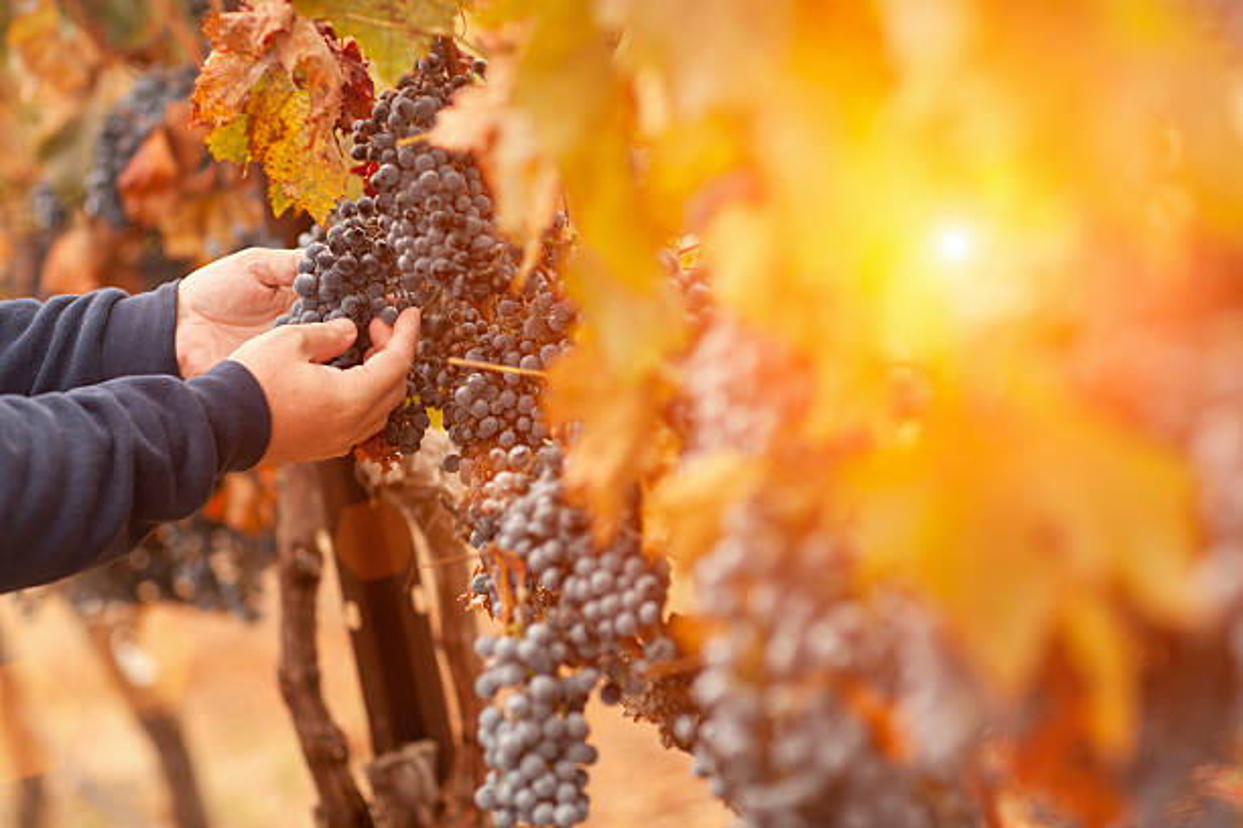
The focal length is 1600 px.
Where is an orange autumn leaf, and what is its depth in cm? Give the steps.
Location: (1032, 536)
Endpoints: (886, 447), (1187, 622)
Size in pixels = √((1187 - 886)² + (622 - 447)²) = 348 px
Actual size ≈ 15.8 cm
Distance from the camera = focal length × actual size / size in pixels = 1600 × 15.8 / 348 = 72.6 cm
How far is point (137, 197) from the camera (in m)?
2.26
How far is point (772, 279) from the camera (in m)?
0.76
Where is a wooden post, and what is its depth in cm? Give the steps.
Location: (384, 617)
Endpoints: (344, 459), (441, 780)
Size in pixels = √((441 - 344)² + (780 - 459)²) = 335 px
Actual size ≈ 35.8 cm
Distance from the camera = focal length × actual size / size in pixels = 1600 × 35.8 / 335 = 171.0 cm
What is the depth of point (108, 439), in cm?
107.4
